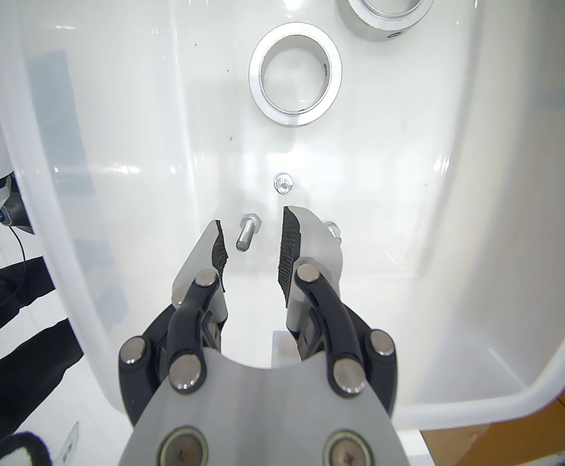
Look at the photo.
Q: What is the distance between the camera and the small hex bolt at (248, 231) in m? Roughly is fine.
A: The camera depth at the small hex bolt at (248, 231) is 0.15 m.
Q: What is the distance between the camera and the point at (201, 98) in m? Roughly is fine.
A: The camera depth at the point at (201, 98) is 0.13 m.
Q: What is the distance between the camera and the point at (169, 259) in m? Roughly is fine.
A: The camera depth at the point at (169, 259) is 0.17 m.
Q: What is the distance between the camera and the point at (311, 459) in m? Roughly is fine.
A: The camera depth at the point at (311, 459) is 0.04 m.
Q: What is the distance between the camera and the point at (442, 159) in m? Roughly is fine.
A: The camera depth at the point at (442, 159) is 0.14 m.
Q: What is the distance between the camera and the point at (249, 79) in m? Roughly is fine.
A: The camera depth at the point at (249, 79) is 0.11 m.
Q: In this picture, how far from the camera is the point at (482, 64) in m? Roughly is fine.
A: The depth of the point at (482, 64) is 0.12 m.
